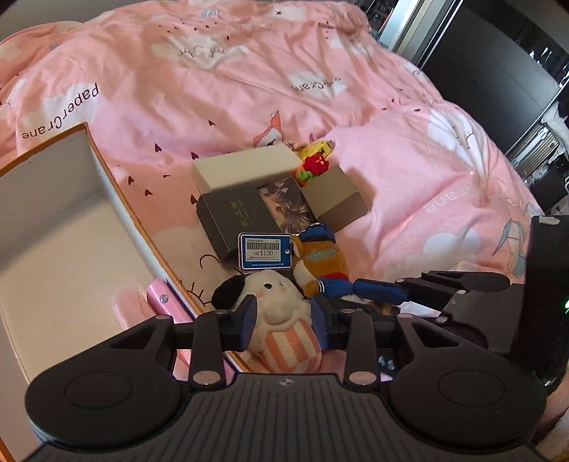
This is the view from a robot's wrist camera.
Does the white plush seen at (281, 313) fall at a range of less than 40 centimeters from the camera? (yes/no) Yes
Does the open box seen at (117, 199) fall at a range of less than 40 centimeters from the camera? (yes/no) Yes
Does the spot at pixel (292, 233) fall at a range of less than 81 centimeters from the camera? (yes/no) Yes
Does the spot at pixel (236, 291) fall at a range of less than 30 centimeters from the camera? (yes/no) Yes
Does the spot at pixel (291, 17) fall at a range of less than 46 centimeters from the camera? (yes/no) No
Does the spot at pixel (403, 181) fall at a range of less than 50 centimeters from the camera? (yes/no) Yes
